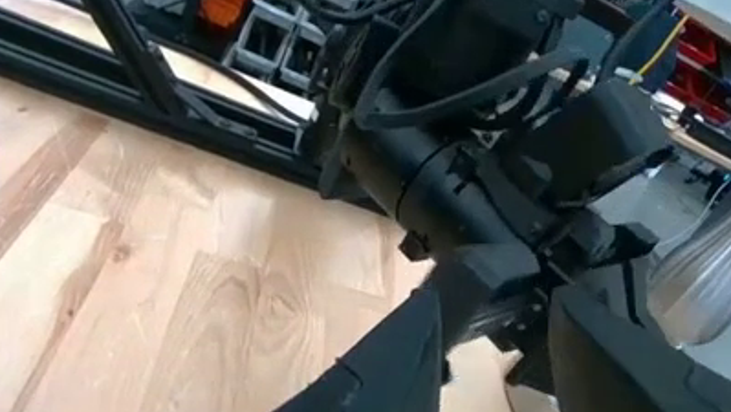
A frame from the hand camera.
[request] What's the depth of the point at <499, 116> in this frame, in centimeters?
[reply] ~24.2 cm
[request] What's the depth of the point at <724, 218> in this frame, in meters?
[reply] ~0.342 m
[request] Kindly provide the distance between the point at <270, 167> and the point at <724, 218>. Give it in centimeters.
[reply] ~35.2 cm
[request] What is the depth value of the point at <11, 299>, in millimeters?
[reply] ~322 mm
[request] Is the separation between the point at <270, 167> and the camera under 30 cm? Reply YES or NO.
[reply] NO
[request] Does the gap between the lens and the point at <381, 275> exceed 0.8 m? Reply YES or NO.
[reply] NO
